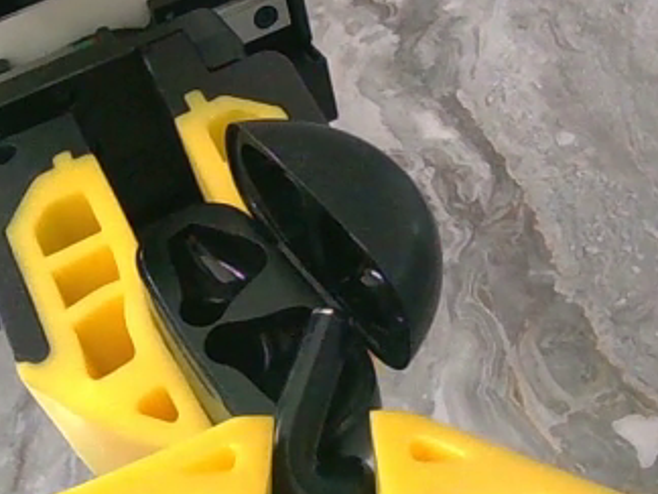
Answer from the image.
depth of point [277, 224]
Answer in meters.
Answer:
Seen from the camera, point [277, 224] lies at a depth of 0.128 meters.
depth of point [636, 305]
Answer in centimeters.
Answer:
The range from the camera to point [636, 305] is 35.4 centimeters.
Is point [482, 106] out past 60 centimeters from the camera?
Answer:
no
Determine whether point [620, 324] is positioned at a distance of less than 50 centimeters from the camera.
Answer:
yes
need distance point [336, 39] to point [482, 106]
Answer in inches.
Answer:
The actual distance between point [336, 39] and point [482, 106] is close to 6.2 inches.
